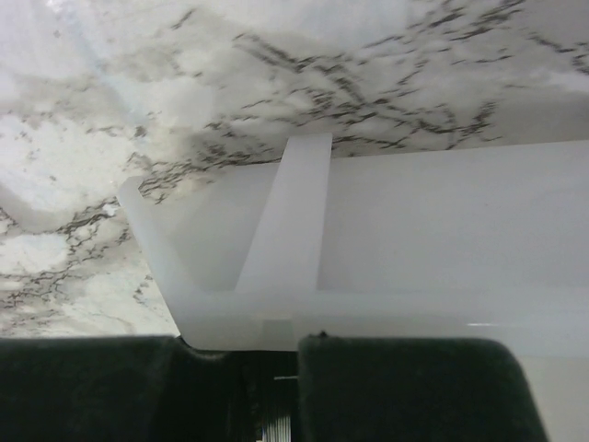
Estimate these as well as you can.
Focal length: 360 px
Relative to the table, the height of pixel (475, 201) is 33 mm.
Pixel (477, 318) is 72 mm above the table.
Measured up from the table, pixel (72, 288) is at 0 mm.
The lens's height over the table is 109 mm.
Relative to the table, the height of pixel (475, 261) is 55 mm.
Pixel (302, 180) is 27 mm above the table.
